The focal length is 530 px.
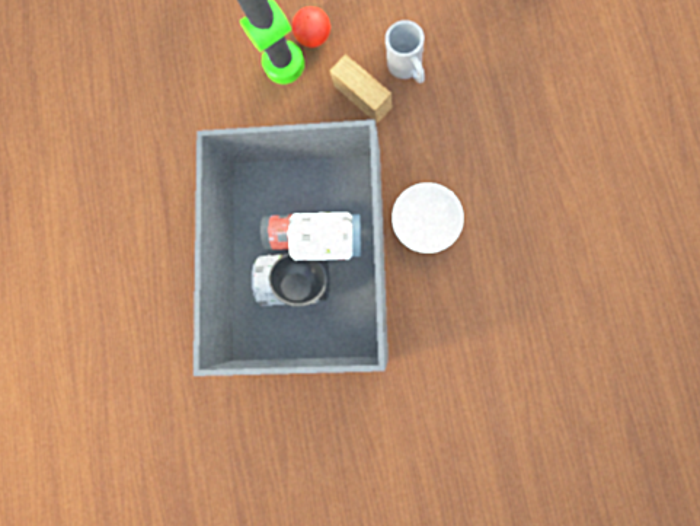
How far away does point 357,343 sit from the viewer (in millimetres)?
985

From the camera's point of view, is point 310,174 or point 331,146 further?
point 310,174

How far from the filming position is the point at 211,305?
35.59 inches

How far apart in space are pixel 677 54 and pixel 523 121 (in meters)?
0.322

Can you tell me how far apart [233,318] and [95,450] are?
0.356 meters

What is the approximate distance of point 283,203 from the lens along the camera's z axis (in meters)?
1.025

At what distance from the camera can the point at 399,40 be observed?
39.28 inches

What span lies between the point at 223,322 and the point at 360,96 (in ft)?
1.583

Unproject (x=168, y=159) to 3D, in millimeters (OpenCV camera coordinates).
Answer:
(-368, -210, 1062)

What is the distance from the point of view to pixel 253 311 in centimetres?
101.1

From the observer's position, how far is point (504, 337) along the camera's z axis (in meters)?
0.961

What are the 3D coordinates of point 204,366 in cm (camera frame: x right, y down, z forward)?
(-23.5, 16.6, 86.5)

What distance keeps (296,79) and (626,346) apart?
0.802 m

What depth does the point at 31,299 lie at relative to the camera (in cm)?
106.3

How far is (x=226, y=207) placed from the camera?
3.253 ft
